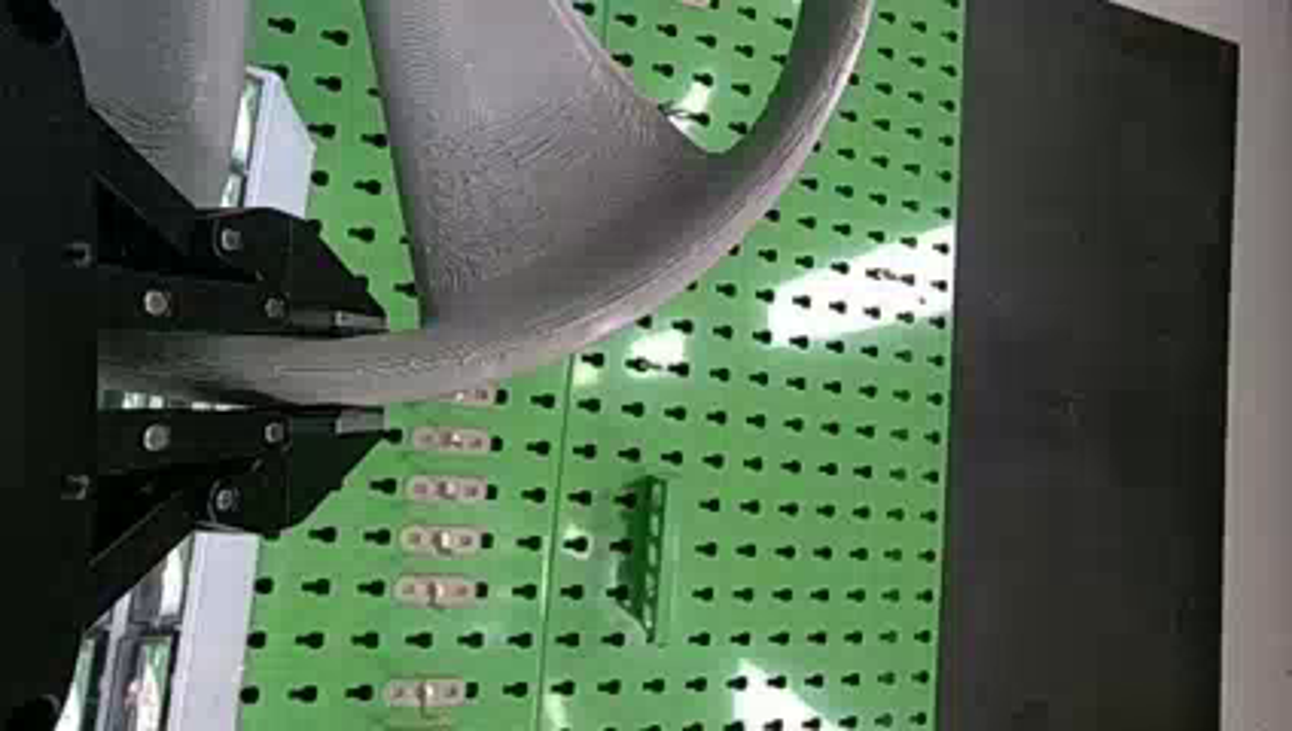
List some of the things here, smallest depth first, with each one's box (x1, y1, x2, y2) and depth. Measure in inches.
1. green metal bracket: [619, 478, 680, 646]; 26.8 in
2. green pegboard: [244, 0, 963, 731]; 29.5 in
3. black panel: [939, 0, 1237, 731]; 38.5 in

